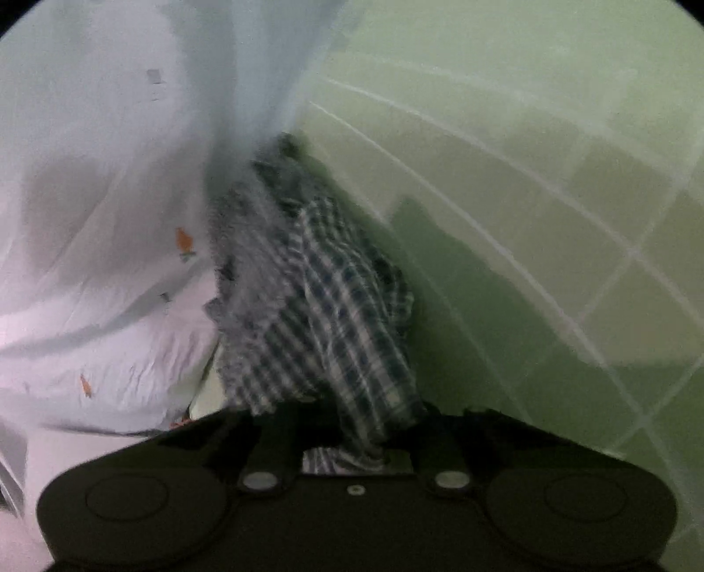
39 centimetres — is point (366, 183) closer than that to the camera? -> yes
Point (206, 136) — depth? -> I'd estimate 40.5 centimetres.
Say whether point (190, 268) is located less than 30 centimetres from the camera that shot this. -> no
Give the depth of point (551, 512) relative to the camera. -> That's 4.2 centimetres.
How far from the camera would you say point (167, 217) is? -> About 46.8 centimetres.
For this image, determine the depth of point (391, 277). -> Somewhere near 19.1 centimetres.
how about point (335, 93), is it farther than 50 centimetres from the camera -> no
